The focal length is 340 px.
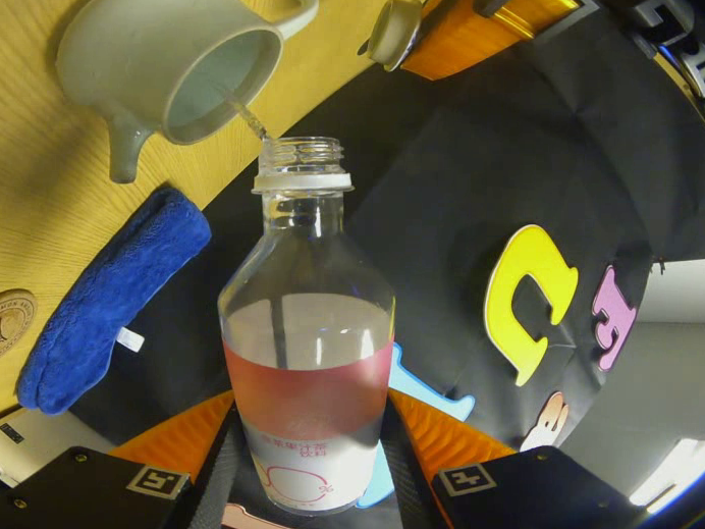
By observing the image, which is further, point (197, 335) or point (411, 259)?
point (411, 259)

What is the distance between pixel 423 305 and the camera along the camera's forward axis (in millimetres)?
549

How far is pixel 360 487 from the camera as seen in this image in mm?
116

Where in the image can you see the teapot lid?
(391, 33)

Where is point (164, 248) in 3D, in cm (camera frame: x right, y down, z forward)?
(-20.8, -1.9, 31.8)

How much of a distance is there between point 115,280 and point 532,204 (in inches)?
30.32

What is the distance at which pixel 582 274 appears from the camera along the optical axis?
2.383 ft

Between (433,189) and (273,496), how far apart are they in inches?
22.96

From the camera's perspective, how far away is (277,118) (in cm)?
40.3

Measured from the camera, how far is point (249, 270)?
92mm

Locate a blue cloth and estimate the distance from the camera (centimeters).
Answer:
(114,300), 29.1 centimeters

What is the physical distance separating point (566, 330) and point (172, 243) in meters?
0.897

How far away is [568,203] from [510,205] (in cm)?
18.5

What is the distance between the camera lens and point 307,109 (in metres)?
0.480

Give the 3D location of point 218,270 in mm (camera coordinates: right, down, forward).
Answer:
(-196, 11, 447)

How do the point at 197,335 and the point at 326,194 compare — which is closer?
the point at 326,194

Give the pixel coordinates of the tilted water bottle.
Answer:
[308,325]

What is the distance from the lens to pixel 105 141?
14.7 cm

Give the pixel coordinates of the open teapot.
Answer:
(165, 61)

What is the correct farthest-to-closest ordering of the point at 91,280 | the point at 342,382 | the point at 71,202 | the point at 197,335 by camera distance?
the point at 197,335 > the point at 91,280 > the point at 71,202 > the point at 342,382

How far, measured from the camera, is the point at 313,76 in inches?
14.13
